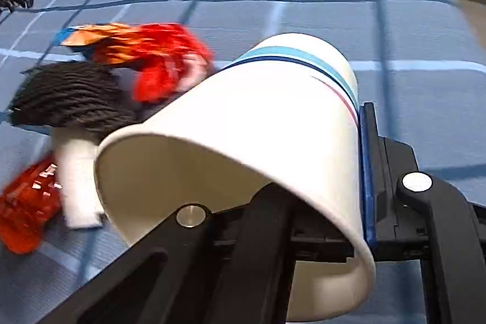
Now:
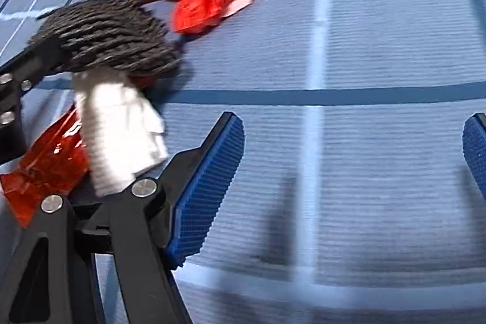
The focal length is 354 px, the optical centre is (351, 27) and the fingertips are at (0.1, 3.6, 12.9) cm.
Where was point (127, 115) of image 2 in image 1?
[93, 168]
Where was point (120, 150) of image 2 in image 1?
[87, 195]
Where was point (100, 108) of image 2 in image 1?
[73, 159]
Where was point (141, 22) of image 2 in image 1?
[109, 90]
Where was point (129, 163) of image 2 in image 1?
[93, 206]
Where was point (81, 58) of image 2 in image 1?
[59, 119]
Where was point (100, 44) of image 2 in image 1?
[75, 109]
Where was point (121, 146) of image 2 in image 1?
[88, 192]
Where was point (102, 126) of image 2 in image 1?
[73, 173]
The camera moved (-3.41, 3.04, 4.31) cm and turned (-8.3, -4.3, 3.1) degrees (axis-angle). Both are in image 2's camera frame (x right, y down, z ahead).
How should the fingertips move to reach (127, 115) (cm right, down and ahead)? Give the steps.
Same point in image 1: (93, 168)
Lens distortion: too large to triangulate
Depth by eye ≈ 16.9 cm
Right of the camera ≈ -12.9 cm
Down from the camera ≈ 5.0 cm
From the fingertips = (right, down, depth) - fingertips = (-12.9, 5.0, 16.9) - (0.1, 3.6, 12.9) = (-13.0, 1.4, 4.0) cm
If I closed now, would that point be between the fingertips? no
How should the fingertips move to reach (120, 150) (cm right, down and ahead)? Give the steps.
Same point in image 1: (87, 195)
Lens distortion: too large to triangulate
Depth by eye ≈ 15.7 cm
Right of the camera ≈ -12.8 cm
Down from the camera ≈ 6.8 cm
From the fingertips = (right, down, depth) - fingertips = (-12.8, 6.8, 15.7) - (0.1, 3.6, 12.9) = (-12.9, 3.2, 2.8) cm
If I closed now, would that point be between the fingertips? no
